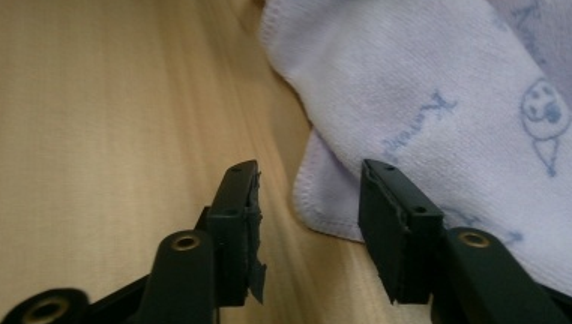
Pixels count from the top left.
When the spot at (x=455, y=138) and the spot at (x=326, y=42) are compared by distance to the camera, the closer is the spot at (x=455, y=138).
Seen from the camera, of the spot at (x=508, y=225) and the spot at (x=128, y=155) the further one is the spot at (x=128, y=155).
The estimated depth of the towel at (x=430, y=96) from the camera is 0.106 meters.
